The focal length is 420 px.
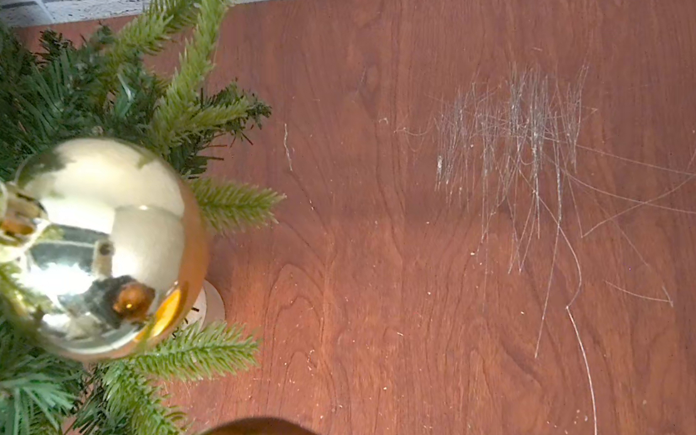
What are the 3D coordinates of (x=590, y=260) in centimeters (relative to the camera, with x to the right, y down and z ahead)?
(18.1, 3.3, 36.9)

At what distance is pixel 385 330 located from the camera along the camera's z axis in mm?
355

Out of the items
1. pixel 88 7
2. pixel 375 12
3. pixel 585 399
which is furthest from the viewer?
pixel 88 7

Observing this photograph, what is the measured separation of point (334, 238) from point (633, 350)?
0.23 meters

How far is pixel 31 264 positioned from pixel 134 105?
0.300 feet

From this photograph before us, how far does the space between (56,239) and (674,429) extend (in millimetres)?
392

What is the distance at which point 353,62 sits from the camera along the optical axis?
0.45 meters

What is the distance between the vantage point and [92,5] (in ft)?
1.68

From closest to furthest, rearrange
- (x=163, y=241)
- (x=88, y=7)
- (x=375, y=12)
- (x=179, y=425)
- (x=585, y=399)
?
(x=163, y=241) < (x=179, y=425) < (x=585, y=399) < (x=375, y=12) < (x=88, y=7)

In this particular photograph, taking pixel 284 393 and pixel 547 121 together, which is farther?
pixel 547 121

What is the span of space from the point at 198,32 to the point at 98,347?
0.10 metres

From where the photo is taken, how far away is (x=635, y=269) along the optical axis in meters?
0.36

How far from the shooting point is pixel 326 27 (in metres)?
0.47

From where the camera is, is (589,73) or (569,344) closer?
(569,344)

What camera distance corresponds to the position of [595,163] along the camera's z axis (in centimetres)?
39.8

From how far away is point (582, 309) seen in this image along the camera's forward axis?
0.36 meters

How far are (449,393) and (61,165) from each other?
0.32 m

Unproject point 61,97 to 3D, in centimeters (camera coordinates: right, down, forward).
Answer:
(-11.3, -4.5, 15.1)

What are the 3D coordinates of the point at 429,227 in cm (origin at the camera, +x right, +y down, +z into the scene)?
(6.5, 0.9, 38.5)

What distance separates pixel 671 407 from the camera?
1.084 feet

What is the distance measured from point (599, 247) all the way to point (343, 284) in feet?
0.65

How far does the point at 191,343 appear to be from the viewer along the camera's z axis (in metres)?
0.15
